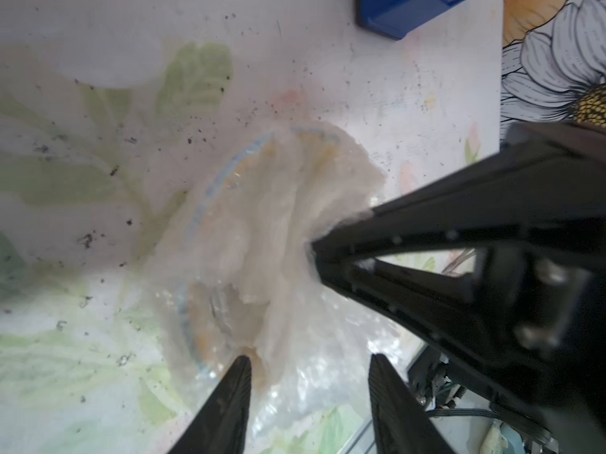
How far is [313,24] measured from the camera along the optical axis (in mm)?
176

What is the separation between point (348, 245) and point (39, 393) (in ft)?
0.455

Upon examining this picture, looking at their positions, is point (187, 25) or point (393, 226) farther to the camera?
point (187, 25)

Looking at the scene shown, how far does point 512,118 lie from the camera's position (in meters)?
0.487

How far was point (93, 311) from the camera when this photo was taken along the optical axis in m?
0.125

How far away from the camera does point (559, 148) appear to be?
0.249ft

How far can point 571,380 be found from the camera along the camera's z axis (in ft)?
0.256

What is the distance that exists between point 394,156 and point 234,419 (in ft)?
0.781

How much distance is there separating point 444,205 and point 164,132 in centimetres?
12.6

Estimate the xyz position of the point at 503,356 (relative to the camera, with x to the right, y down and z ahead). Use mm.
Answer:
(66, 40, 87)

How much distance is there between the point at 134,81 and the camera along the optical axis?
12.2cm

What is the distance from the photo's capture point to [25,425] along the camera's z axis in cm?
11.7

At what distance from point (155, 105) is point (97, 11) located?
3.6cm

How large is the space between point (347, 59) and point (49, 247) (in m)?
0.204

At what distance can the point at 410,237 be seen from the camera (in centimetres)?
8.9

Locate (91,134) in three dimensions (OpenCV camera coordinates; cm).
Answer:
(-8.7, -3.6, 11.6)

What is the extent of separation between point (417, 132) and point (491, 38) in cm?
25.1

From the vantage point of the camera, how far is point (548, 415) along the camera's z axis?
0.086 meters

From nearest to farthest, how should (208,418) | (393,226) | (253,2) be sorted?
(208,418) → (393,226) → (253,2)

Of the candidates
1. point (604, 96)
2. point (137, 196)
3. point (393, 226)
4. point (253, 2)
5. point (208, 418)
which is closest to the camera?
point (208, 418)

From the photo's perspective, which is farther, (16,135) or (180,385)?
(180,385)

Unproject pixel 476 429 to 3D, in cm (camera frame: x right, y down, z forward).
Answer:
(32.7, 35.6, 50.3)

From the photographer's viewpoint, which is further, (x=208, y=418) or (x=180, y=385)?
(x=180, y=385)
